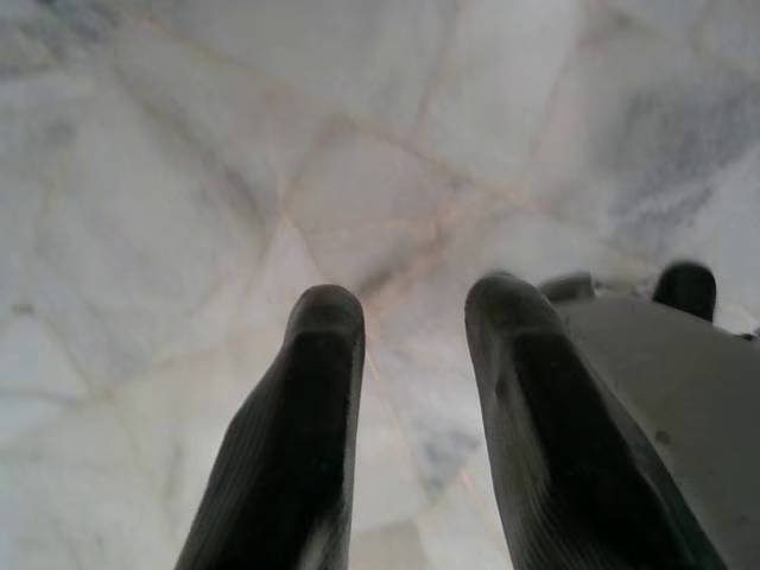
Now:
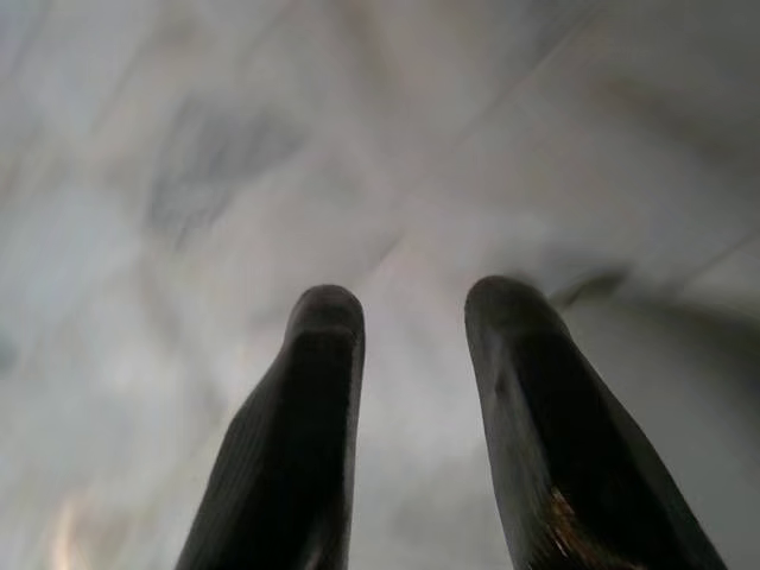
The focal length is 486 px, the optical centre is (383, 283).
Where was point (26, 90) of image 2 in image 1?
out of view
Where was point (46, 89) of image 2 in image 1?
out of view
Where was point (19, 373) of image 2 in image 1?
out of view
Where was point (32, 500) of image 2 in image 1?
out of view
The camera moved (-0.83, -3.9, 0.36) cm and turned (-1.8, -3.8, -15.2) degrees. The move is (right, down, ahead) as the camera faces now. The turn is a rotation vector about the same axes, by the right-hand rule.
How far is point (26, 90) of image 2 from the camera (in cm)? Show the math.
In image 1: out of view, so can't triangulate
Estimated depth ≈ 79.2 cm
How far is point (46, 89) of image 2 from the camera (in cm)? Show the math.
In image 1: out of view, so can't triangulate
Estimated depth ≈ 78.6 cm
